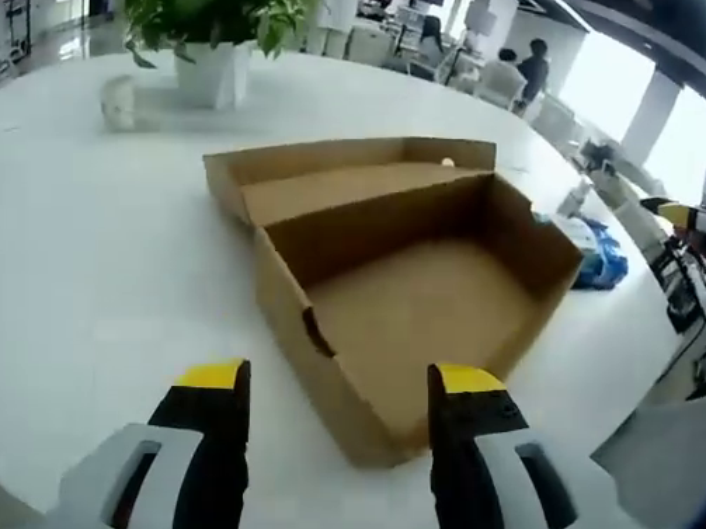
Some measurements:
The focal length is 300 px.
lens-to-potted plant @ (215, 7) distance - 270 mm
z offset point (477, 13) from point (94, 205) - 2093 mm
the brown cardboard shoe box @ (418, 302) → the potted plant @ (215, 7) length - 475 mm
